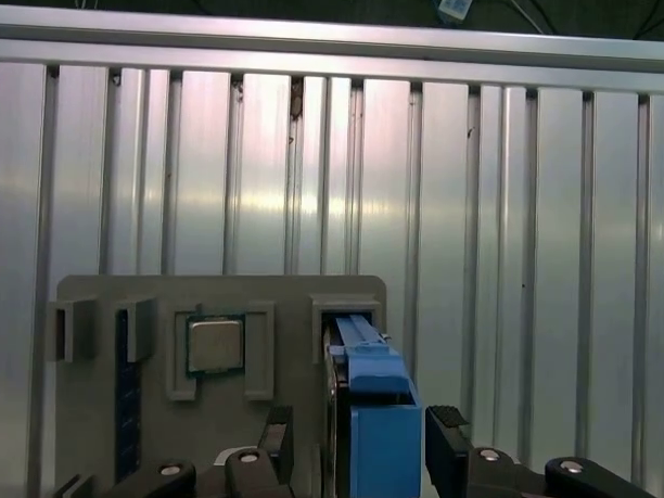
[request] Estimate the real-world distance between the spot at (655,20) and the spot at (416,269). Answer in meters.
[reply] 1.425
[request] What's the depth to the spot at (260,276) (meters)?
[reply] 0.275
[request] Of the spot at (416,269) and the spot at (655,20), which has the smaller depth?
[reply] spot at (416,269)
